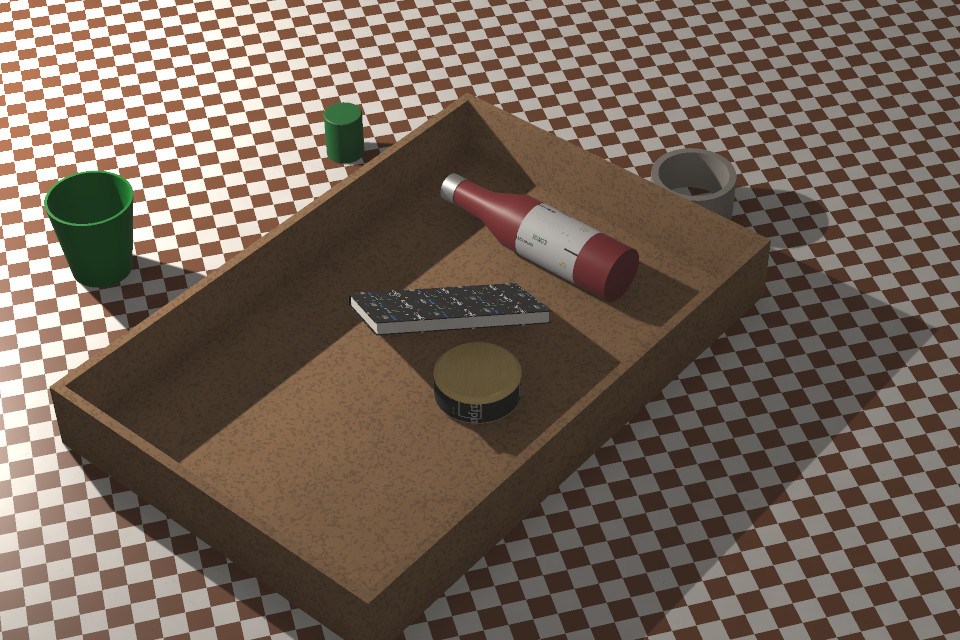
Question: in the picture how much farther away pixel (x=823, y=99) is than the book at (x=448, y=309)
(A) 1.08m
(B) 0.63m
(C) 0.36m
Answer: C

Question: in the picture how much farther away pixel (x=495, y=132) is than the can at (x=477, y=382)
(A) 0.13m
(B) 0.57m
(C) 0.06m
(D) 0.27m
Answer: D

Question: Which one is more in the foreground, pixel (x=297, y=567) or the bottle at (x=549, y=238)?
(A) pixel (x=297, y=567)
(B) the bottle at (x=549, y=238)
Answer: A

